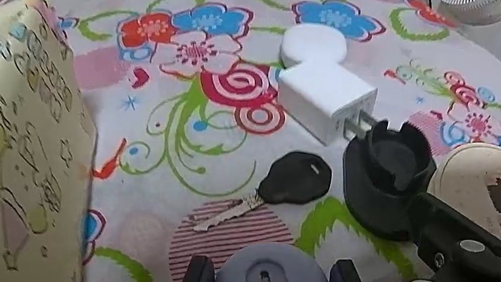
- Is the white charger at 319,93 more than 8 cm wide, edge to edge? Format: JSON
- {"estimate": false}
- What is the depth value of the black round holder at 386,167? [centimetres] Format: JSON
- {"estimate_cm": 18.3}
